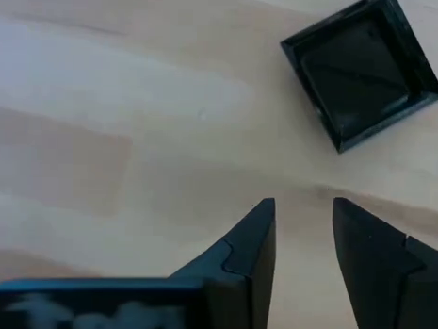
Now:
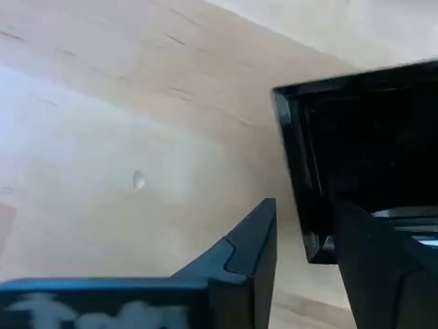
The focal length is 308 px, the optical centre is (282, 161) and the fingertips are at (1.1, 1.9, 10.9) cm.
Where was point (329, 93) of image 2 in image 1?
[311, 43]
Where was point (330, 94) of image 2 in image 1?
[312, 44]
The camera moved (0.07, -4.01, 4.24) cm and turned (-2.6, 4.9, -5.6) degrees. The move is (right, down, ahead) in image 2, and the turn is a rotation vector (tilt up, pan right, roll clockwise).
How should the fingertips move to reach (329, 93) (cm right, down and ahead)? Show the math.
Match in image 1: (311, 43)
Lens distortion: small
Without the rotation = (311, 43) rotated by (2.6, -4.9, 5.6) degrees = (297, 30)
Shift in y = 30 - 93 = -63 px
Pixels from centre = 30 - 161 = -131 px
Depth = (focal length * move down - pixels from centre * move ahead) / shift = (308 * (-4.01) - (-131) * 4.24) / (-63) = (-1235.08 - (-555.44)) / (-63) = -679.64 / (-63) = 10.8 cm
Right of the camera = (x - centre x) * depth / focal length = (329 - 282) * 10.8 / 308 = 1.6 cm
Down from the camera = (y - centre y) * depth / focal length = (93 - 161) * 10.8 / 308 = -2.4 cm
From the fingertips = (right, down, depth) - fingertips = (1.6, -2.4, 10.8) - (1.1, 1.9, 10.9) = (0.5, -4.3, -0.1) cm
Between the fingers? no
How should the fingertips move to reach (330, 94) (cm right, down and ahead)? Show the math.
Match in image 1: (312, 44)
Lens distortion: small
Without the rotation = (312, 44) rotated by (2.6, -4.9, 5.6) degrees = (298, 31)
Shift in y = 31 - 94 = -63 px
Pixels from centre = 31 - 161 = -130 px
Depth = (focal length * move down - pixels from centre * move ahead) / shift = (308 * (-4.01) - (-130) * 4.24) / (-63) = (-1235.08 - (-551.2)) / (-63) = -683.88 / (-63) = 10.9 cm
Right of the camera = (x - centre x) * depth / focal length = (330 - 282) * 10.9 / 308 = 1.7 cm
Down from the camera = (y - centre y) * depth / focal length = (94 - 161) * 10.9 / 308 = -2.4 cm
From the fingertips = (right, down, depth) - fingertips = (1.7, -2.4, 10.9) - (1.1, 1.9, 10.9) = (0.6, -4.3, 0.0) cm
Between the fingers? no
